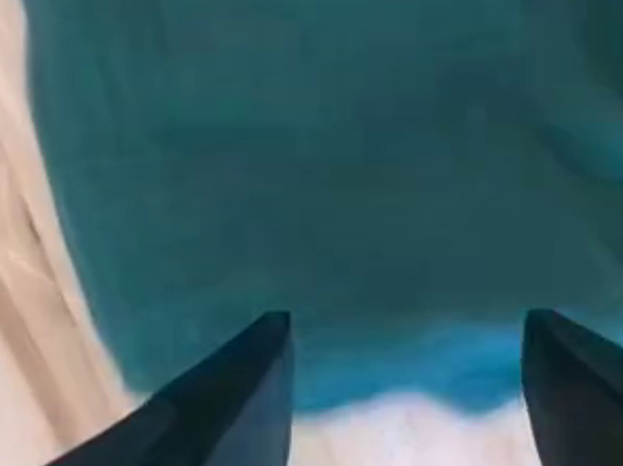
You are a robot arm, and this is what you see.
For this photo, is point (256, 361) or point (49, 123) closer to the camera?
[1] point (49, 123)
[2] point (256, 361)
2
Is the separation between point (474, 456) and the camera under 9 centimetres?
[1] No
[2] Yes
1
Please tell me the depth of point (588, 258) as seen from the camera.
[1] 45.3 centimetres
[2] 10.8 centimetres
[3] 28.1 centimetres
[4] 17.4 centimetres
4
What's the distance from my viewpoint to point (191, 382)?
[1] 0.9 centimetres
[2] 3.9 centimetres
[3] 1.9 centimetres
[4] 7.9 centimetres
4
Could you estimate how far point (79, 397) is from the camera?
[1] 38.4 centimetres
[2] 17.7 centimetres
[3] 83.2 centimetres
2
